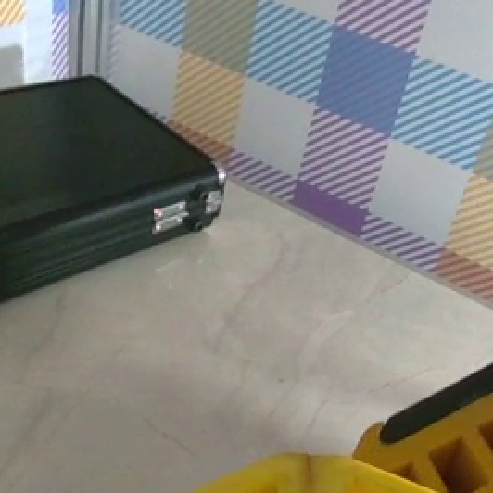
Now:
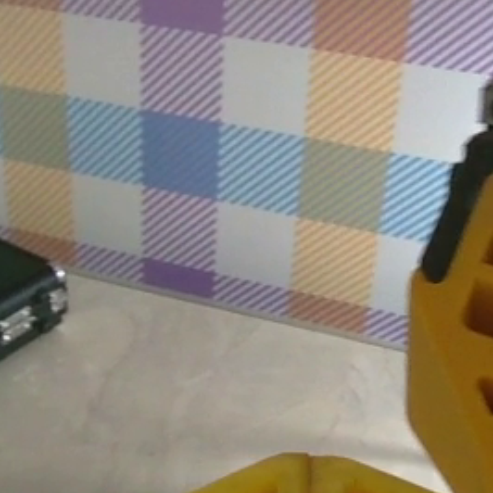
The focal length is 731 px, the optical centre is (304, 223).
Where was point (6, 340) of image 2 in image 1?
[157, 229]
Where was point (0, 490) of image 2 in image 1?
[129, 376]
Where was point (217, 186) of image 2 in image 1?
[394, 122]
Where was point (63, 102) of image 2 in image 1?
[256, 2]
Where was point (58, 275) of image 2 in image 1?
[219, 176]
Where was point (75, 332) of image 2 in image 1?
[222, 238]
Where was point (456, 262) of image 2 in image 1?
moved
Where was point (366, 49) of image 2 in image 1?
out of view
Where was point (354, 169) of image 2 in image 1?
out of view
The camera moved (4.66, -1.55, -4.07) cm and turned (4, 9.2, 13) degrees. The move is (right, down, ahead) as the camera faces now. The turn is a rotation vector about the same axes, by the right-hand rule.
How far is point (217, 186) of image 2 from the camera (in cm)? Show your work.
Same point in image 1: (394, 122)
Lens distortion: small
With the camera's turn undone = (394, 122) rotated by (-4, -9.2, -13) degrees = (258, 169)
Parallax in x = 258 - 217 = 41 px
Pixels from centre = 258 - 304 = -46 px
Depth = (focal length * move right - pixels from centre * move ahead) / parallax = (731 * 4.66 - (-46) * (-4.07)) / 41 = (3406.46 - 187.22) / 41 = 3219.24 / 41 = 78.5 cm
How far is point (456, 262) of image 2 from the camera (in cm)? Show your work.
Same point in image 1: it moved, so can't triangulate
Depth ≈ 12.6 cm
